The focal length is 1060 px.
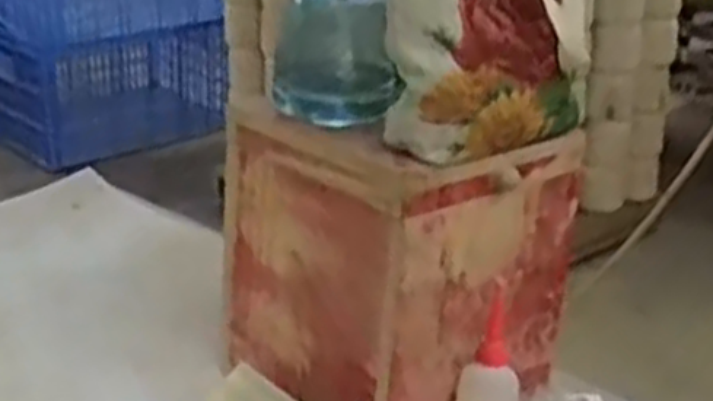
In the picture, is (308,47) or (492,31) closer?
(492,31)

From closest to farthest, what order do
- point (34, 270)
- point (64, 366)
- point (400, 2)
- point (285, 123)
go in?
point (400, 2) < point (285, 123) < point (64, 366) < point (34, 270)

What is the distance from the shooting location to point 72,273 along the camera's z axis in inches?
50.31

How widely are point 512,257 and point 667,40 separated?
76.90 inches

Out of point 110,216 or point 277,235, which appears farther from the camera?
point 110,216

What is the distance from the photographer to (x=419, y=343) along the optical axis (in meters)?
0.968

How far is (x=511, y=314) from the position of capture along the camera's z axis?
1037 mm

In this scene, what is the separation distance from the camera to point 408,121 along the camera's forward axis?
0.908m

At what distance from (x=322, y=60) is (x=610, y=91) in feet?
5.857

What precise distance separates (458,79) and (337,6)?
17.6 centimetres

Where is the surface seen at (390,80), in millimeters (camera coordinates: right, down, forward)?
(32, -114, 1012)

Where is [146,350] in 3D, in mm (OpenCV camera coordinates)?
(-230, 165, 1147)

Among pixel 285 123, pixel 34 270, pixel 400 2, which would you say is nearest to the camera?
pixel 400 2

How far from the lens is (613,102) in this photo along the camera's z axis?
2687 millimetres

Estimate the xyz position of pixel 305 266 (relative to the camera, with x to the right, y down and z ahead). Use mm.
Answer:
(-49, 62, 1004)

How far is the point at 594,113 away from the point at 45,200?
167.2 cm

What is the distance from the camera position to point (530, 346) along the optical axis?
3.528 feet

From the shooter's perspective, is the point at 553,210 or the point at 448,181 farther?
the point at 553,210

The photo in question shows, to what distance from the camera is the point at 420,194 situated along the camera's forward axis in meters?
0.893

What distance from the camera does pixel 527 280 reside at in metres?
1.025

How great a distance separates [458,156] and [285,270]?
21.6cm

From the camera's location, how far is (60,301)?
1.227 meters

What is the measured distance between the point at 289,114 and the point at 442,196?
17.7 cm
